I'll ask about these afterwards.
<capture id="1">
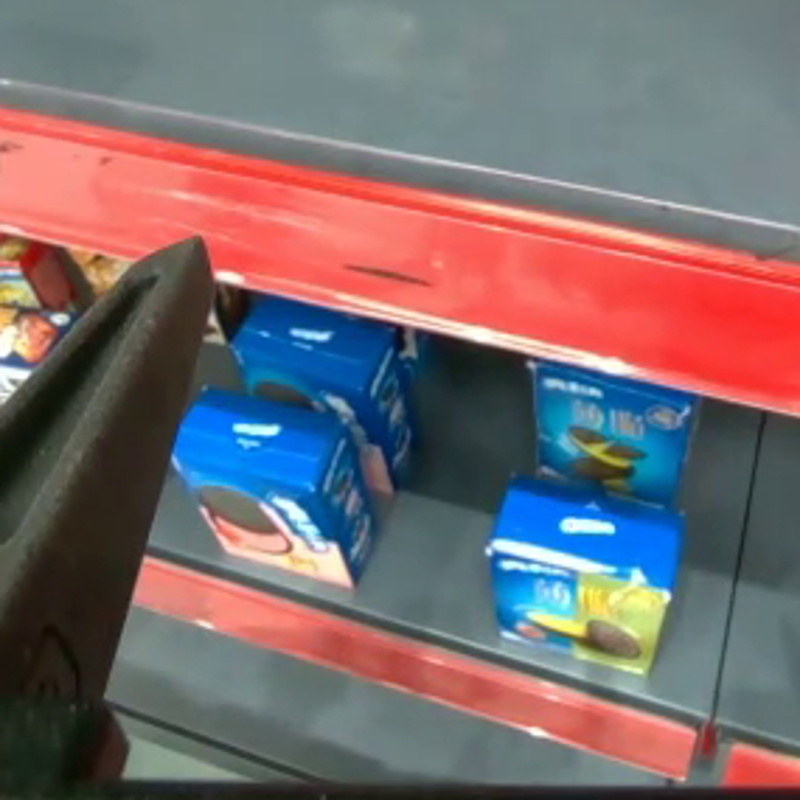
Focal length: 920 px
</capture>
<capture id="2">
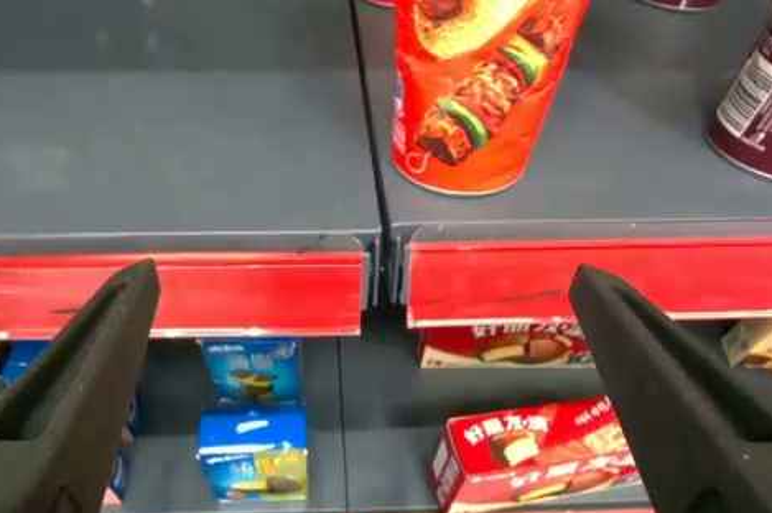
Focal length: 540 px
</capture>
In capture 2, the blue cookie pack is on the left.
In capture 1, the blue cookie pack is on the right.
